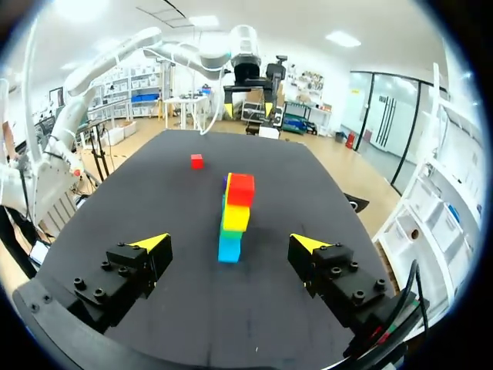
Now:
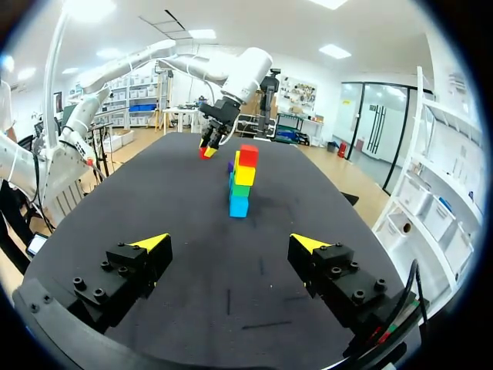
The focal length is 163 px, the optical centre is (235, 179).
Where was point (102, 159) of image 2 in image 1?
[101, 156]
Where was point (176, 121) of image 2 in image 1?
[179, 110]
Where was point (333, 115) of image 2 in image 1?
[342, 104]
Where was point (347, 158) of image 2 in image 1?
[355, 149]
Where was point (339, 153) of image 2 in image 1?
[347, 143]
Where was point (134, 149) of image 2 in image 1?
[136, 141]
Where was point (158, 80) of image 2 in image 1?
[160, 69]
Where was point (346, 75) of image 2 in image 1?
[355, 64]
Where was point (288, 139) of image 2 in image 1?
[295, 128]
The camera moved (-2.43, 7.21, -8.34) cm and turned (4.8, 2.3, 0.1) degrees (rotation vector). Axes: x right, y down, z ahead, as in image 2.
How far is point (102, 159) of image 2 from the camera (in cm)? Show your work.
In image 1: (101, 156)
Lens distortion: too large to triangulate
Estimated depth ≈ 114.9 cm
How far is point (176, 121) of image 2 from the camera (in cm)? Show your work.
In image 1: (179, 110)
Lens distortion: too large to triangulate
Estimated depth ≈ 390.1 cm
